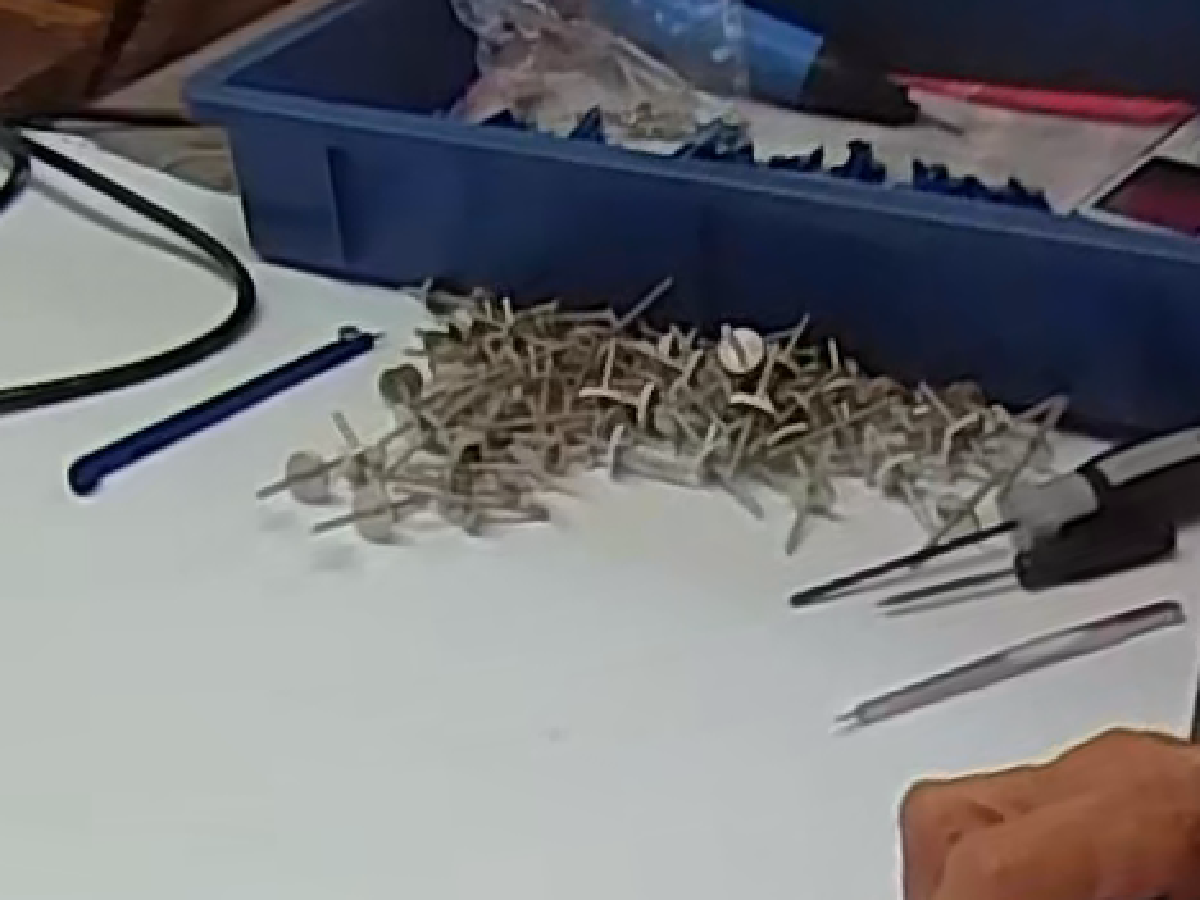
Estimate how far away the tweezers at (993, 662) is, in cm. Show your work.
Edges: (835, 719), (1182, 607)
Physical size across the line of sight ≈ 9.7 cm
Apparent size = √((1182 − 835)² + (719 − 607)²) = 365 px
Focal length ≈ 1650 px
Distance = focal length × physical size / apparent size = 1650 × 9.7 / 365 = 43.8 cm
